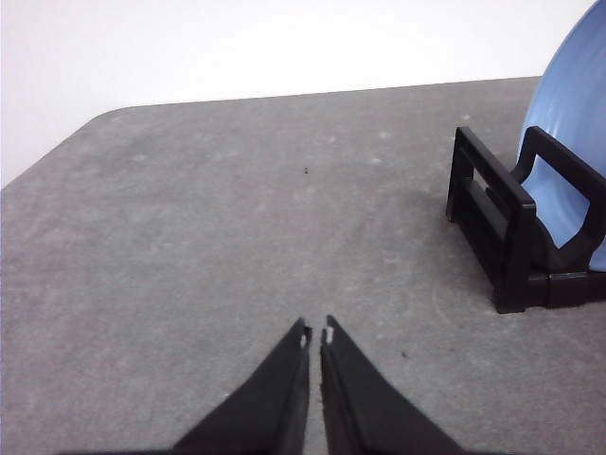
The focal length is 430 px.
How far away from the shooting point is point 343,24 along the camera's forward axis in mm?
646

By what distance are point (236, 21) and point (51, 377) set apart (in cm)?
55.6

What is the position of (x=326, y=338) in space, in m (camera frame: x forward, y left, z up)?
(0.108, -0.003, -0.028)

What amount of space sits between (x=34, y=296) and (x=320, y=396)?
0.785 ft

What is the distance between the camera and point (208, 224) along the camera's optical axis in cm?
39.4

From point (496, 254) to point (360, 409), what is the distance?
0.23m

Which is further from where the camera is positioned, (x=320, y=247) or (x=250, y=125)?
(x=250, y=125)

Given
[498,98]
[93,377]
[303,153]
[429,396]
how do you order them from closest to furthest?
[429,396] < [93,377] < [303,153] < [498,98]

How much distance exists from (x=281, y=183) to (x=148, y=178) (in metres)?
0.16

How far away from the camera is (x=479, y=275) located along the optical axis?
305 mm

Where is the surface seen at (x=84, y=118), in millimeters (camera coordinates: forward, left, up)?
(731, 389, 182)

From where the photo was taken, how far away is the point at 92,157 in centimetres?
55.3

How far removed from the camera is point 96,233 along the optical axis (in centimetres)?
39.6

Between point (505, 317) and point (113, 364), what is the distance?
24.5 centimetres

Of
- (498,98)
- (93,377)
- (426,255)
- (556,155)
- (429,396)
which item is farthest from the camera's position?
(498,98)

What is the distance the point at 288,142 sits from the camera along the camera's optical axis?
54.0 cm

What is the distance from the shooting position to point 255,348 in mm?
268

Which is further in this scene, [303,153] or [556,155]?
[303,153]

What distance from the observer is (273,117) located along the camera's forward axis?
0.62m

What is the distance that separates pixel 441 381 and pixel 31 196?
462 mm

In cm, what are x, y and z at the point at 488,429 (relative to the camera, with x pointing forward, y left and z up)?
(21.1, -8.4, -9.9)

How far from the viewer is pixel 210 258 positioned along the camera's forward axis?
349 mm

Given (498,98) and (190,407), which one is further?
(498,98)
